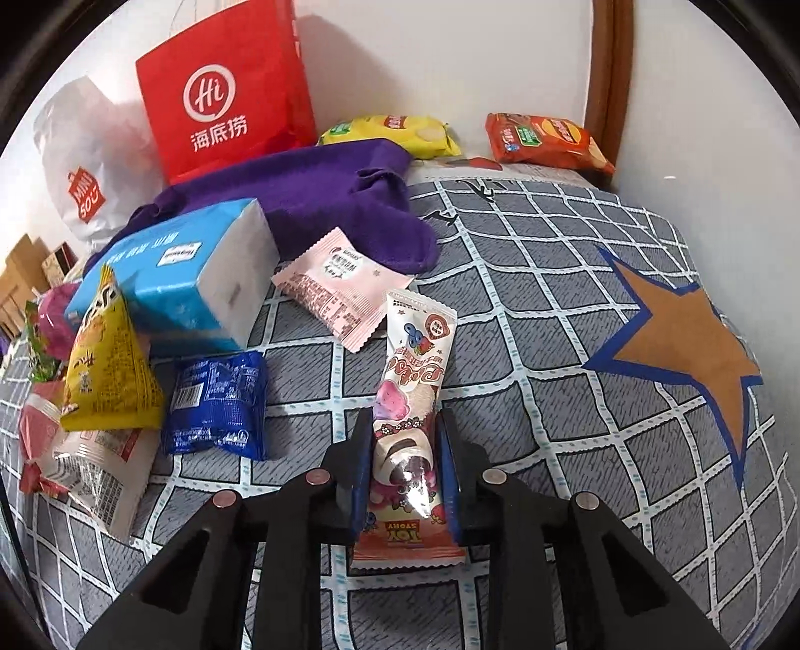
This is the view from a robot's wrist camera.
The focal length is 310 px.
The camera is 115 millimetres above the bed.
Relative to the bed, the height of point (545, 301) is 0 millimetres.
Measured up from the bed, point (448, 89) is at 93 millimetres.
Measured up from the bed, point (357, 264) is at 20 millimetres.
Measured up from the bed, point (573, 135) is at 43 millimetres.
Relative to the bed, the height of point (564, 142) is 33 millimetres.
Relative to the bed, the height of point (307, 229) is 24 millimetres.
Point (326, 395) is 0 millimetres above the bed.
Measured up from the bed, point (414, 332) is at 19 millimetres.
